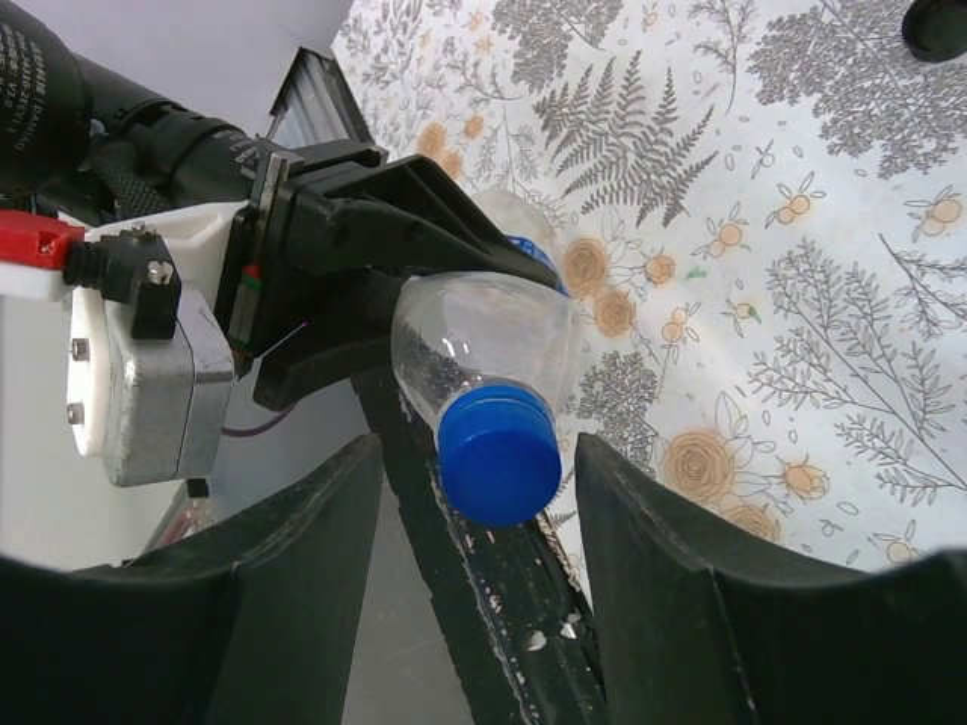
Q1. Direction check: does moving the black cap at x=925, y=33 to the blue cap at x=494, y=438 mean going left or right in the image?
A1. left

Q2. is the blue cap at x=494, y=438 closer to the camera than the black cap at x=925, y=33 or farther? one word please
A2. closer

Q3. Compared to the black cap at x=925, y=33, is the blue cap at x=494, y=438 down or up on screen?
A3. down

